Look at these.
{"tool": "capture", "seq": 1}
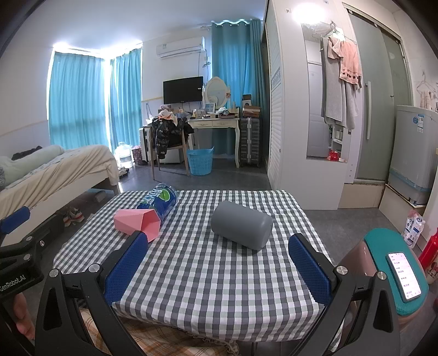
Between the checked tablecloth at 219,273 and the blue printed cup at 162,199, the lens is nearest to the checked tablecloth.
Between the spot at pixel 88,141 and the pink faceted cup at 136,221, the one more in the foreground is the pink faceted cup at 136,221.
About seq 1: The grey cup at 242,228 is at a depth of 0.285 meters.
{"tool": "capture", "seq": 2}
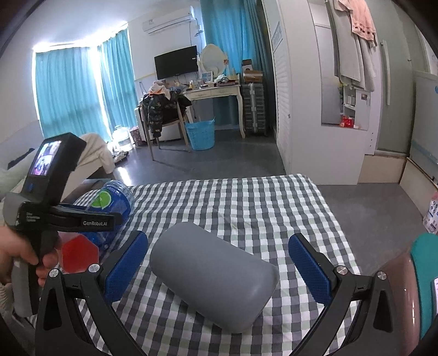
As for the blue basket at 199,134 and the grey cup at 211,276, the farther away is the blue basket.
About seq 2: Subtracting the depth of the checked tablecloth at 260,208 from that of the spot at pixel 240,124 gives 1.864 meters.
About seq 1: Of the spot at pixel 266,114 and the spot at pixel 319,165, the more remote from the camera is the spot at pixel 266,114.
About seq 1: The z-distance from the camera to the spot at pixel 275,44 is 1.028 meters.
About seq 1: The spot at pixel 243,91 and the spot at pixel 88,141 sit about 3.092 meters from each other.
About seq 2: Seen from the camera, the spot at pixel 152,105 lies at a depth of 1.429 meters.
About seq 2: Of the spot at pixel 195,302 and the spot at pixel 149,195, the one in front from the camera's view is the spot at pixel 195,302.
